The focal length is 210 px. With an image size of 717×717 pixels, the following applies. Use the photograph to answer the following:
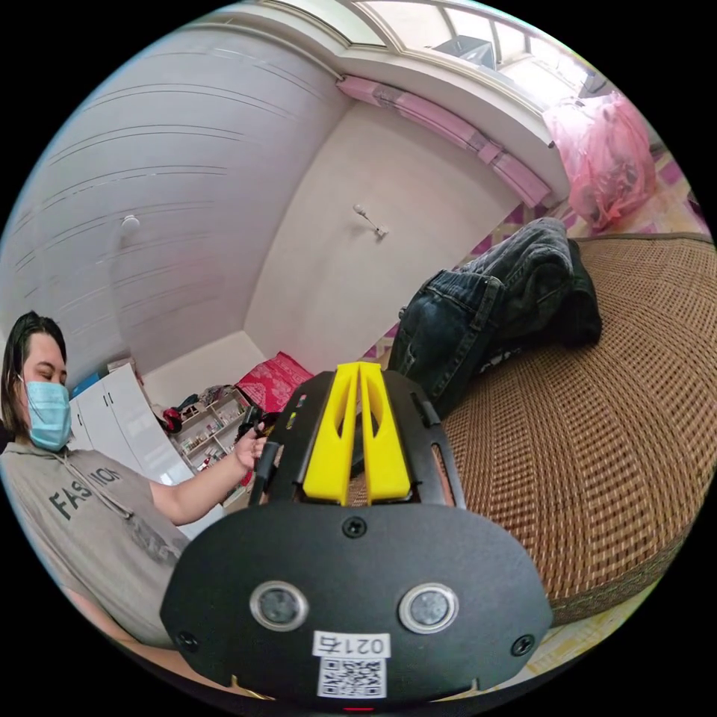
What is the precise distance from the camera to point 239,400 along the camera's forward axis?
3.396 m

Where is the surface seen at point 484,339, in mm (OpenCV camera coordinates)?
(242, -50, 376)

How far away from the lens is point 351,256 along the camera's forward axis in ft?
8.466

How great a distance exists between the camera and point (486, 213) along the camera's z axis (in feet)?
5.380

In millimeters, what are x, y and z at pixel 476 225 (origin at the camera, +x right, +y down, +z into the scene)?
(1197, -1447, 1749)

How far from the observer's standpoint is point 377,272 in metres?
2.525

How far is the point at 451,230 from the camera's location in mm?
1897

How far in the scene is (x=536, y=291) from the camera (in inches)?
12.05

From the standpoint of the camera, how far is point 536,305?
317 mm

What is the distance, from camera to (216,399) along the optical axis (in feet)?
9.976

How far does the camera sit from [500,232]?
1.651 metres

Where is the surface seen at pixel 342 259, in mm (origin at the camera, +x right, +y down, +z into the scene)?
(-258, -1407, 2645)
